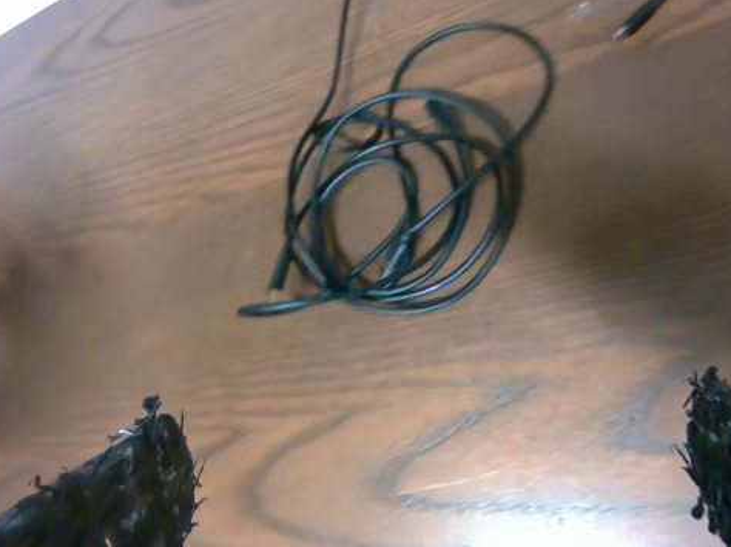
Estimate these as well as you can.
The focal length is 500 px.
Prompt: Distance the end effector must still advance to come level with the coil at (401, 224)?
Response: 23.8 centimetres

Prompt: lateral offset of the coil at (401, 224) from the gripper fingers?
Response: left: 1.4 centimetres

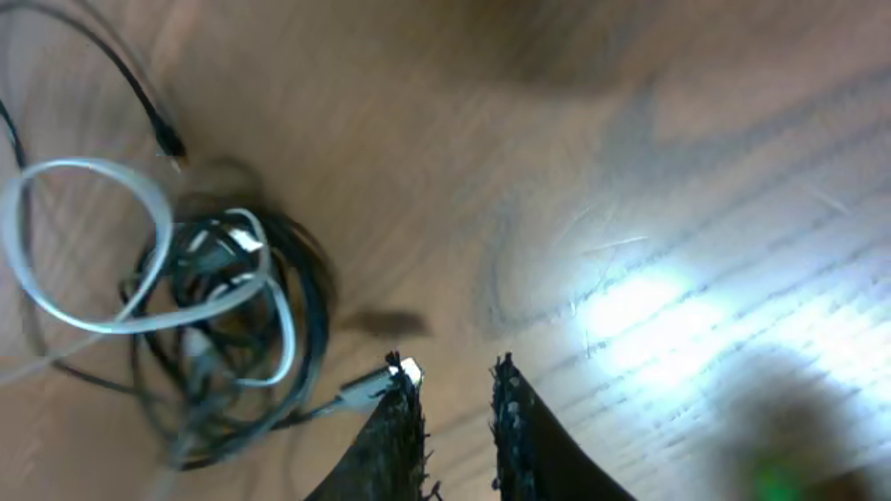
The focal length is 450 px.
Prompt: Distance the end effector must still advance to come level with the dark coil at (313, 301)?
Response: 14.7 centimetres

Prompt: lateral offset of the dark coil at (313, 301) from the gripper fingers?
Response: left: 7.3 centimetres

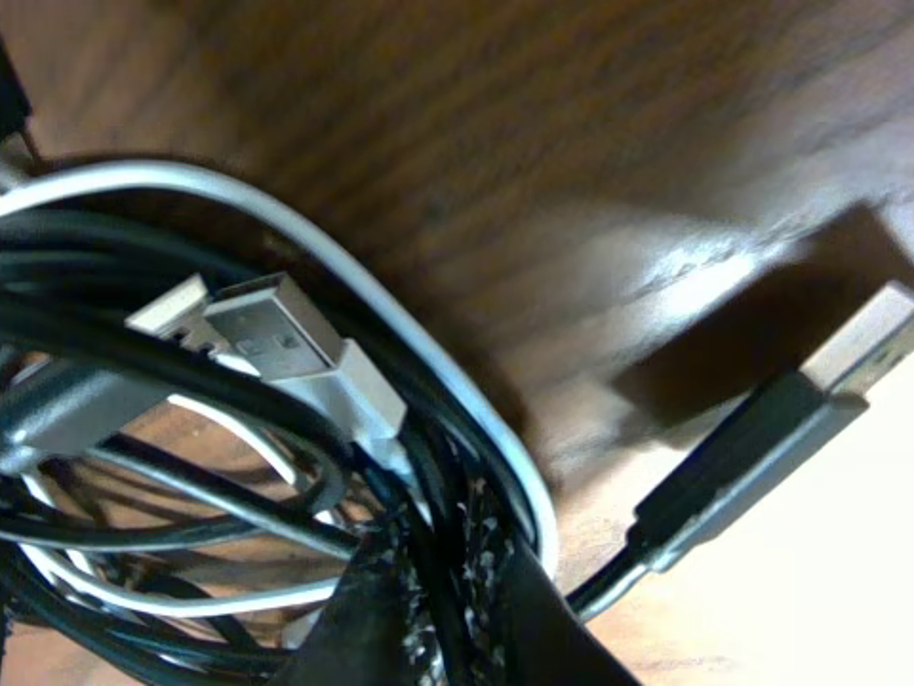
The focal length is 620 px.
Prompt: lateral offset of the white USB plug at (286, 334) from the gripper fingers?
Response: left: 1.8 centimetres

